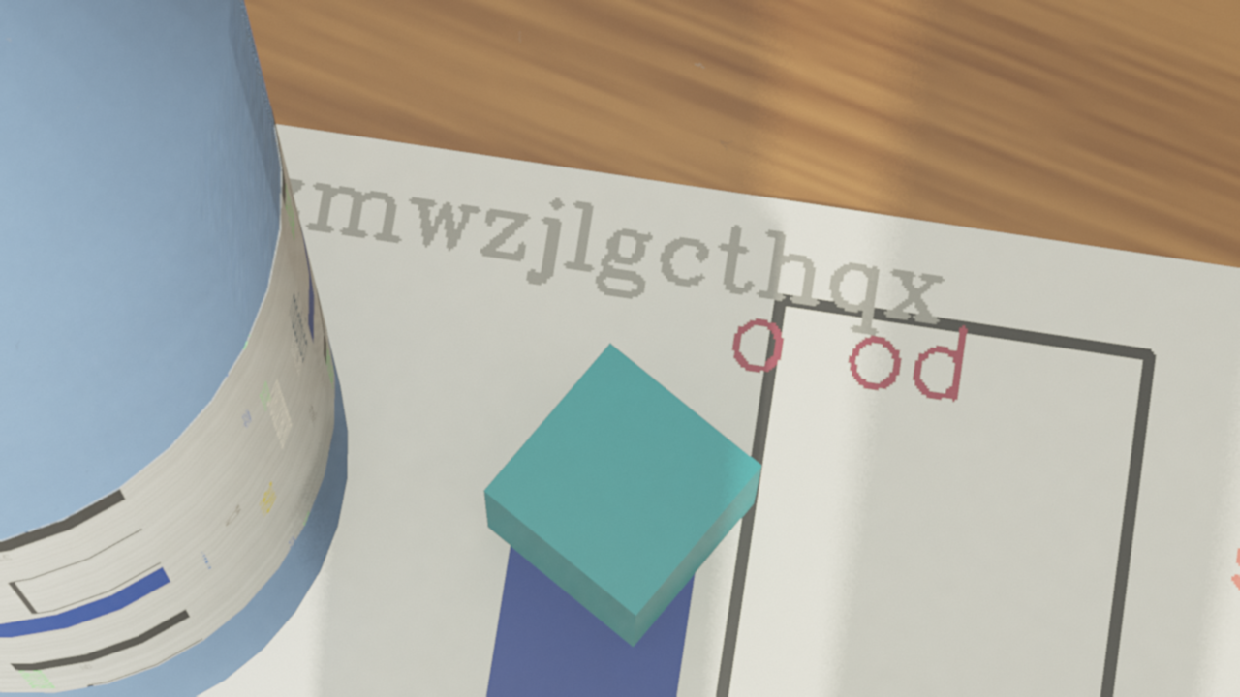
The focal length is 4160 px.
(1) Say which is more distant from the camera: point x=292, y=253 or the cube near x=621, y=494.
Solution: It would be the cube near x=621, y=494.
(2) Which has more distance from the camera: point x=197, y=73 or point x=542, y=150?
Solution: Probably point x=542, y=150.
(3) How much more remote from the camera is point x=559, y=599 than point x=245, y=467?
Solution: The gap is 10.8 centimeters.
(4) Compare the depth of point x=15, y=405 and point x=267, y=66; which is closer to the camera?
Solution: That would be point x=15, y=405.
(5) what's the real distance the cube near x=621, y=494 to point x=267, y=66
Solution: ~10.0 centimeters
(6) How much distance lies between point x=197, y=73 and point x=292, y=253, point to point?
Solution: My estimate is 10.2 centimeters.
